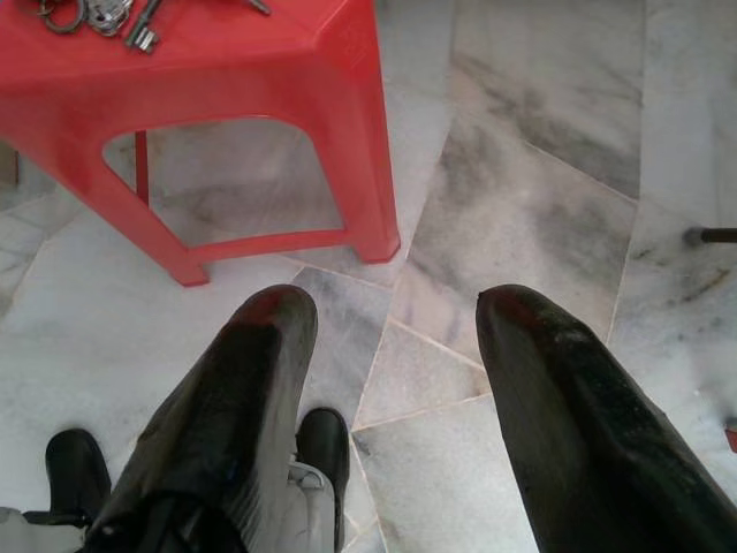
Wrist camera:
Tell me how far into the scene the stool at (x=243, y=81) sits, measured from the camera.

approximately 278 mm

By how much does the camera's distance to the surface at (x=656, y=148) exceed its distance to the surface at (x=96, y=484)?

approximately 110 mm

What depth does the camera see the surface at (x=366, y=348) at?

approximately 662 mm

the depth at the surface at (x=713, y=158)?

approximately 729 mm

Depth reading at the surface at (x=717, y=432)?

approximately 644 mm

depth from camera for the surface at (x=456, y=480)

approximately 625 mm

